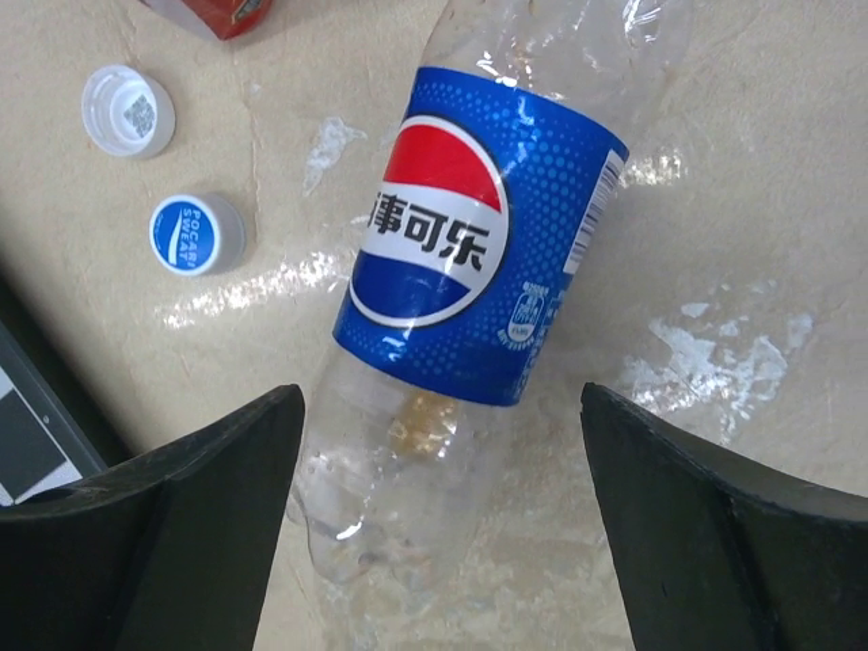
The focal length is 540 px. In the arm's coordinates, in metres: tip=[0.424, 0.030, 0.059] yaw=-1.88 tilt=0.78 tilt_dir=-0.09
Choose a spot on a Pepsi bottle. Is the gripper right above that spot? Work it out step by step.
Pepsi bottle: at (535, 91)
Going straight down, the gripper lands at: (439, 397)
Offset right in the image ≈ 0.026 m
Offset up in the image ≈ 0.077 m
Image right, in the arm's axes = (cos(yaw), sin(yaw)) = (cos(-1.88), sin(-1.88)) = (-0.304, -0.953)
Image up, in the arm's axes = (-sin(yaw), cos(yaw)) = (0.953, -0.304)
Move = offset right × image right + offset up × image up = 0.026 × (-0.304, -0.953) + 0.077 × (0.953, -0.304) = (0.065, -0.048) m
Target = tip + move = (0.424, 0.030) + (0.065, -0.048) = (0.489, -0.018) m
Length of the move = √(0.065² + (-0.048)²) = 0.081 m
Lined up (within 0.02 m)? 0.081 ≥ 0.02, so no
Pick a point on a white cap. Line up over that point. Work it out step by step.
White cap: at (128, 111)
Going straight down, the gripper lands at: (439, 397)
Offset right in the image ≈ -0.122 m
Offset up in the image ≈ 0.093 m
Image right, in the arm's axes = (cos(yaw), sin(yaw)) = (cos(-1.88), sin(-1.88)) = (-0.304, -0.953)
Image up, in the arm's axes = (-sin(yaw), cos(yaw)) = (0.953, -0.304)
Move = offset right × image right + offset up × image up = -0.122 × (-0.304, -0.953) + 0.093 × (0.953, -0.304) = (0.126, 0.088) m
Target = tip + move = (0.424, 0.030) + (0.126, 0.088) = (0.550, 0.118) m
Length of the move = √(0.126² + 0.088²) = 0.154 m
Lined up to begin with (within 0.02 m)? 0.154 ≥ 0.02, so no
